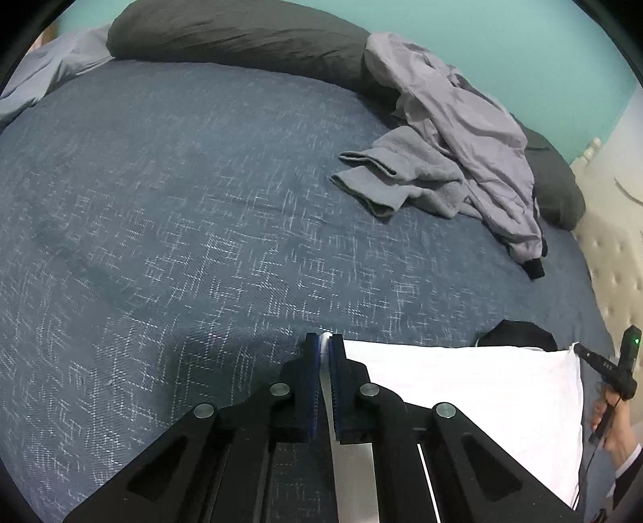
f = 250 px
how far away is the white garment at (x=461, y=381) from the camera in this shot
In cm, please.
Depth: 13.8 centimetres.
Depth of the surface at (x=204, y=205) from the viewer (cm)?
It's 15.6 centimetres away.
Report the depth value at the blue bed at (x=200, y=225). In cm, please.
It's about 14.7 centimetres away.
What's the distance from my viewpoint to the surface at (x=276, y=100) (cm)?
It's 29.2 centimetres away.
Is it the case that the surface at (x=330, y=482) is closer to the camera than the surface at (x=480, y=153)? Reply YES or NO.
YES.
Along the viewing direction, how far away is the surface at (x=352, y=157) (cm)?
Estimated at 25.2 centimetres.
